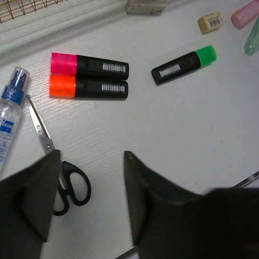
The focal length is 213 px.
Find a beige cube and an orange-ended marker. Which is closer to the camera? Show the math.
Beige cube: at (210, 22), depth ≈ 32.0 cm
Orange-ended marker: at (88, 87), depth ≈ 27.2 cm
Compare the depths: 27.2 < 32.0
Closer to the camera: orange-ended marker
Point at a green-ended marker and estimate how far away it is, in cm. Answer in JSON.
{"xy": [183, 66], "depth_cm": 30.6}
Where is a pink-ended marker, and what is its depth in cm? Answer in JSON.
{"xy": [89, 64], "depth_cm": 27.3}
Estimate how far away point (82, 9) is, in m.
0.290
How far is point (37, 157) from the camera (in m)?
0.271
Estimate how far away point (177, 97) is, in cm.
31.8
